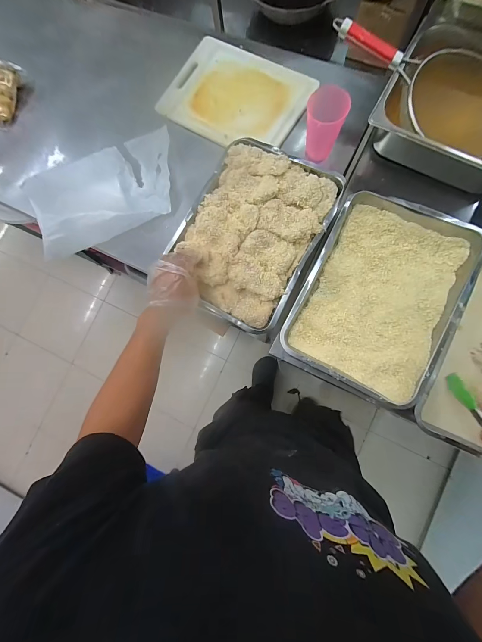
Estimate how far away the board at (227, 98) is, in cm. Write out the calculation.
Endpoints: (180, 70), (295, 124)
Real size ≈ 31.4 cm
Size in pixels = √((295 - 180)² + (124 - 70)²) = 127 px
Focal length ≈ 260 px
Depth = focal length · real size / size in pixels = 260 · 31.4 / 127 = 64.3 cm
